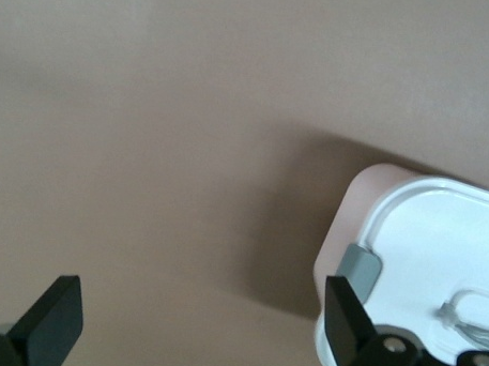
1. Does the clip lie on the left-hand or right-hand side of the gripper?
right
2. The clip — how far ahead of the fingertips along the approach axis in meters?
0.223
